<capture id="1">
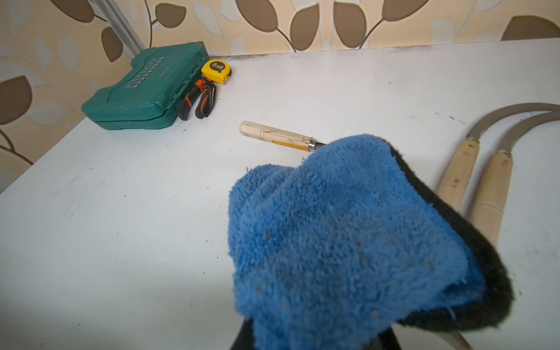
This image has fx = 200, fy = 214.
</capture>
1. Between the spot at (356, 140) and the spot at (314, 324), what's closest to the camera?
the spot at (314, 324)
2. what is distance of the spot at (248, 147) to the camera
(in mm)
I'd say 342 millimeters.
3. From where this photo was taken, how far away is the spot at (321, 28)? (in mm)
Its depth is about 468 millimeters.
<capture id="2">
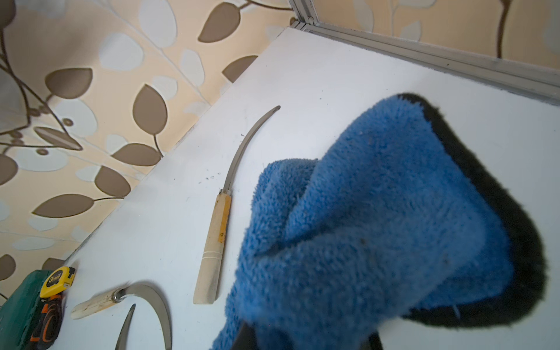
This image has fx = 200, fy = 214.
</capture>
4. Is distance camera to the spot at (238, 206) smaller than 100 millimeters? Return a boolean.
False
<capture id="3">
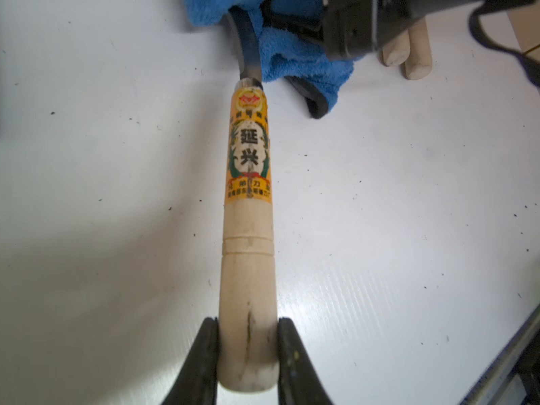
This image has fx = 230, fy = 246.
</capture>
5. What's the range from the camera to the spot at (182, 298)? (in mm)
That's 131 millimeters.
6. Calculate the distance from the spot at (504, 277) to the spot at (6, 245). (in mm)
It comes to 440 millimeters.
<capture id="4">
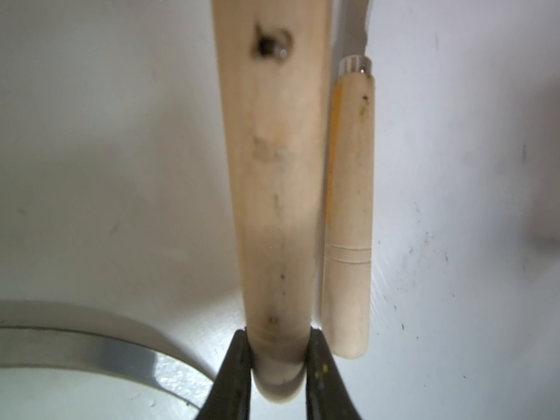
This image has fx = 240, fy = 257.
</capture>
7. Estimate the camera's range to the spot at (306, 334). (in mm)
Approximately 83 millimeters.
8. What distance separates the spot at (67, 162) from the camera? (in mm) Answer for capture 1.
About 407 millimeters from the camera.
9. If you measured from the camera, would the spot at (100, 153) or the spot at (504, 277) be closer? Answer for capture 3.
The spot at (100, 153) is the nearer one.
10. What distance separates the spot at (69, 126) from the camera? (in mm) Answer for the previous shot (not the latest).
It's about 118 millimeters away.
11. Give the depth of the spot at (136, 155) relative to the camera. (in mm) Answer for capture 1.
380 millimeters or so.
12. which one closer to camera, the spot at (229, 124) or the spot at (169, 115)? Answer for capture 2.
That would be the spot at (229, 124).
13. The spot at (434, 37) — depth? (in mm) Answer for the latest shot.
I'd estimate 143 millimeters.
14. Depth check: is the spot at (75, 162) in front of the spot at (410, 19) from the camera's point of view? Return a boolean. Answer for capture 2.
False
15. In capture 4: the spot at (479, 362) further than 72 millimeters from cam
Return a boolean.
True
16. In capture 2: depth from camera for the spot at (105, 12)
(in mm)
It's 365 millimeters away.
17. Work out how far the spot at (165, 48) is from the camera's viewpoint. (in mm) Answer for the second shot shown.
Close to 430 millimeters.
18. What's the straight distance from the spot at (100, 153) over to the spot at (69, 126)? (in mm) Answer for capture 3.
I'd say 21 millimeters.
